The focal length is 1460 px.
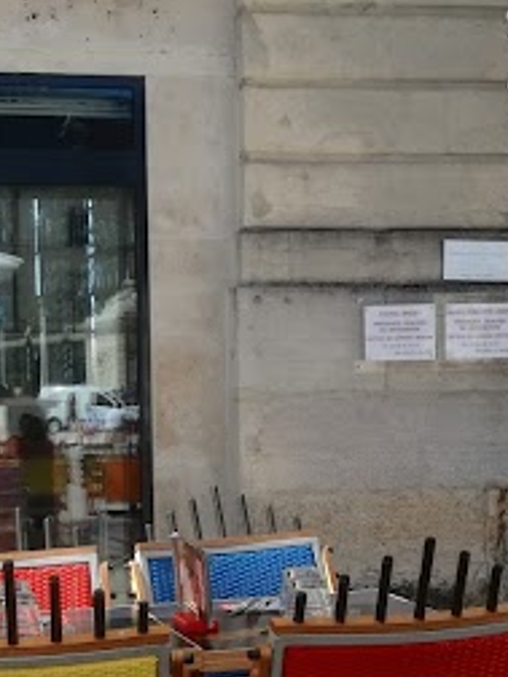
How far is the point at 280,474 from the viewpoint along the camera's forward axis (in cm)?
851

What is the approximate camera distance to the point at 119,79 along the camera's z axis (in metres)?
8.68

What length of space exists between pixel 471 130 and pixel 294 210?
1.20 m

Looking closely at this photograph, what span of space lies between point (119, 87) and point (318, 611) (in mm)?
5342

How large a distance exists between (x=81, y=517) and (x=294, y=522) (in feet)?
4.20

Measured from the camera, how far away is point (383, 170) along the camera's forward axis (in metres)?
8.83

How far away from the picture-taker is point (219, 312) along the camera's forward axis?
8.74 m

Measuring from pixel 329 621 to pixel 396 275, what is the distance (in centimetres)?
598

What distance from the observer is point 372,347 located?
8.72 metres

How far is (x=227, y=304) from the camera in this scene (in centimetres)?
870

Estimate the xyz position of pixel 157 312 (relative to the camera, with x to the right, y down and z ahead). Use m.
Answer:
(-0.57, -0.15, 8.63)

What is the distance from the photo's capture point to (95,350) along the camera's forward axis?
878 centimetres

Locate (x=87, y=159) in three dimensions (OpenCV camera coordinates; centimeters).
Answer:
(-99, -105, 869)

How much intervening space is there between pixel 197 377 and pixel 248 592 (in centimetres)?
361

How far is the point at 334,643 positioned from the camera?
286 centimetres

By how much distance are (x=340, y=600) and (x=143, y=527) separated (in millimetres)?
5668

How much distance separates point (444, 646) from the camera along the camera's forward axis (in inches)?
116

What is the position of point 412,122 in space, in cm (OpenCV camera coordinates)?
(92, -126, 889)
